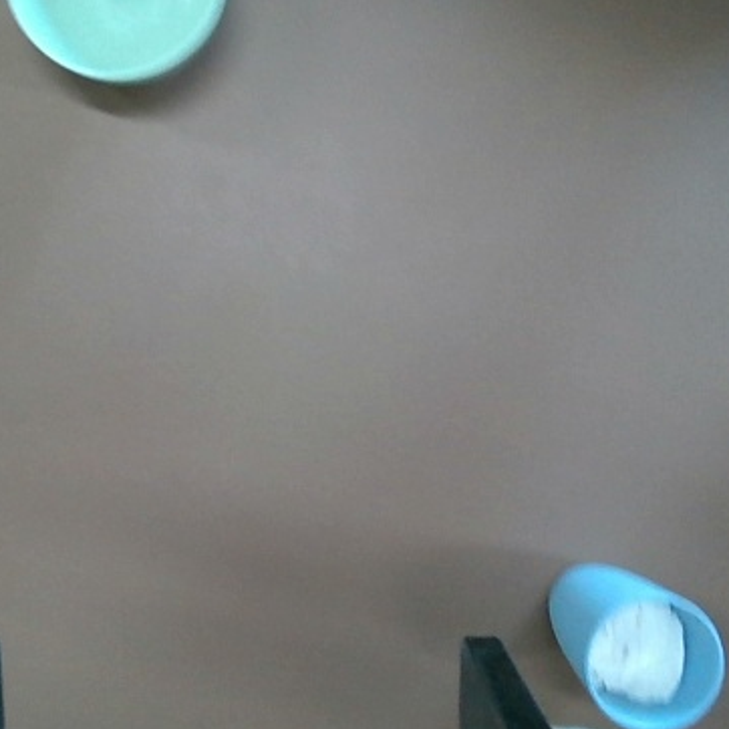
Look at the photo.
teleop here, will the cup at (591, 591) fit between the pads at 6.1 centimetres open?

No.

